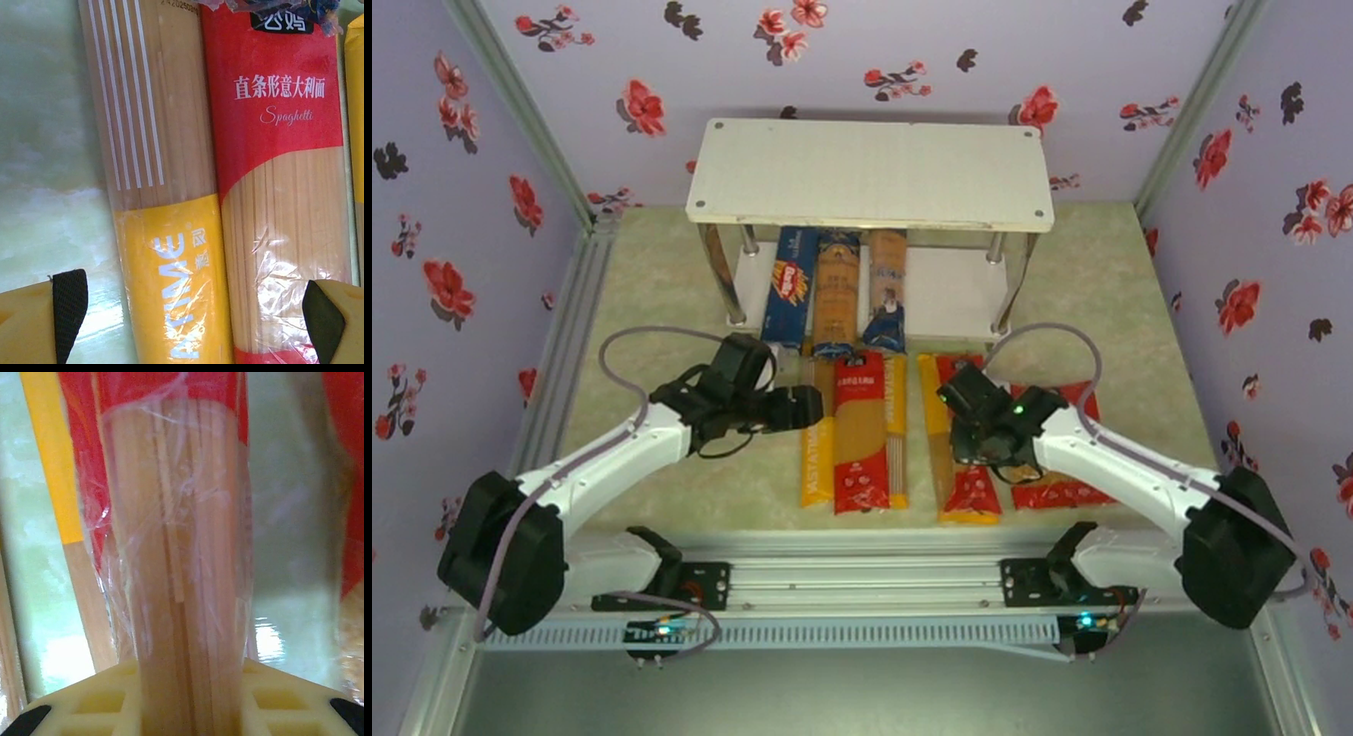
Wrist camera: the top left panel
Question: Less than 30 cm from the camera: is that where the red spaghetti bag at pixel x=282, y=174 is?
[A] Yes
[B] No
Answer: A

Question: Less than 7 cm from the camera: is that where point x=301, y=117 is?
[A] No
[B] Yes
Answer: A

Question: Less than 10 cm from the camera: is that where the yellow bag at pixel x=168, y=250 is?
[A] No
[B] Yes
Answer: A

Question: Less than 40 cm from the camera: is that where point x=255, y=110 is?
[A] No
[B] Yes
Answer: B

